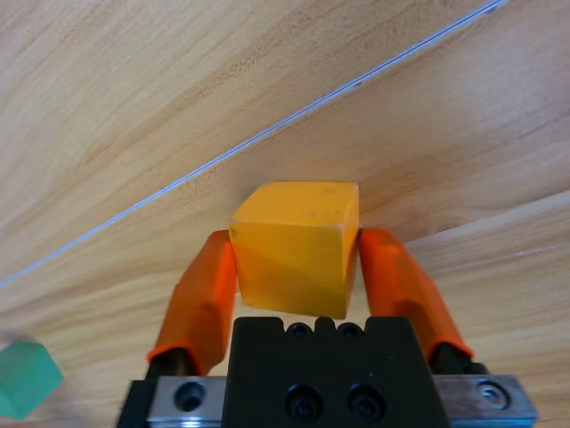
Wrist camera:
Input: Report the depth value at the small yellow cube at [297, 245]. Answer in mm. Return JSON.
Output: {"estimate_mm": 116}
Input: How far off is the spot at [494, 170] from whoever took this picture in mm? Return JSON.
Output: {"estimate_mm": 121}
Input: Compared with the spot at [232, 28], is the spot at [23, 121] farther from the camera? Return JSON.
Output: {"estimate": true}
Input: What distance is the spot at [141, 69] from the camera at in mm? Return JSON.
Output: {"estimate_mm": 144}
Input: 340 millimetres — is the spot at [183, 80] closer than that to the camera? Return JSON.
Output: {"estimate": true}
